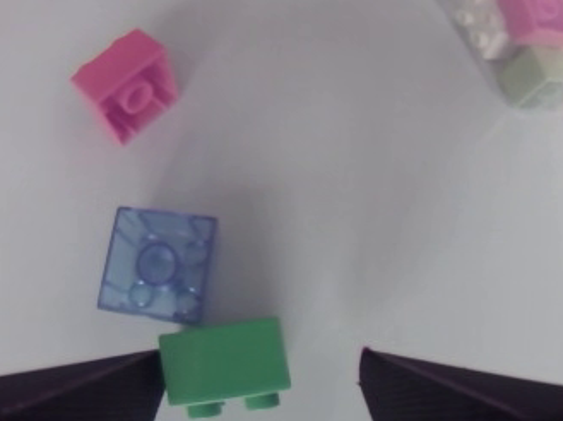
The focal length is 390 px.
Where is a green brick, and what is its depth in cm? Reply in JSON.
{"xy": [228, 361], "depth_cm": 9.5}
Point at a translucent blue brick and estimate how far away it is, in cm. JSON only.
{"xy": [158, 264], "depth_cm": 11.0}
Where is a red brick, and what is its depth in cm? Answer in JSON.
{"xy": [125, 86], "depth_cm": 12.0}
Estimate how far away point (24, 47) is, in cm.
15.3
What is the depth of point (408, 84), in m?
0.153
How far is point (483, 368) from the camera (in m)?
0.127
